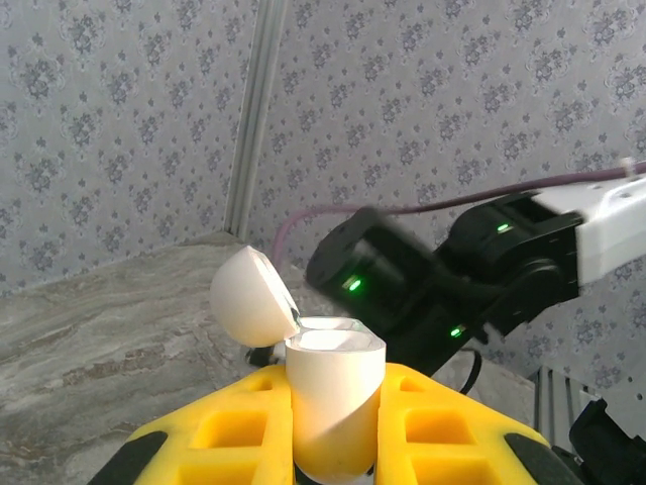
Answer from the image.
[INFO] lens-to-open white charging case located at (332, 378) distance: 8 cm
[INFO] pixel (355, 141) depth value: 75 cm
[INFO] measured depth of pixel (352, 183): 77 cm
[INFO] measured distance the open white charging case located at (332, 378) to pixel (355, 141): 71 cm
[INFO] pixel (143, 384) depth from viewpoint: 47 cm
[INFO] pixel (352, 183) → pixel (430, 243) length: 19 cm
